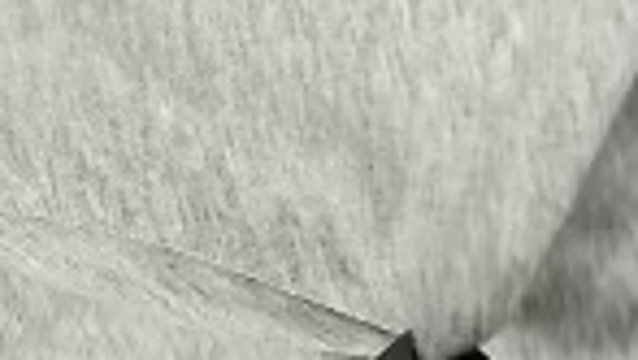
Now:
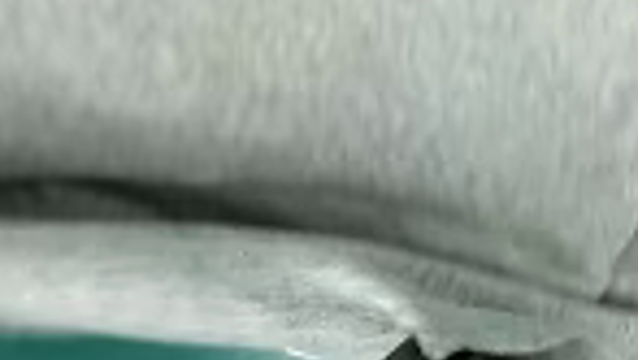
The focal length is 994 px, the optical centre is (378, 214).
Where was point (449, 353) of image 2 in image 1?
on the gripper
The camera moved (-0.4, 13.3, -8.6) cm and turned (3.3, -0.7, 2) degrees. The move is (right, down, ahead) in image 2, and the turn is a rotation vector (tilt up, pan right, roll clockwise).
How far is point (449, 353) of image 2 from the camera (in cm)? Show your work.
Same point in image 1: it moves with the camera, so can't triangulate
Estimated depth ≈ 15.8 cm
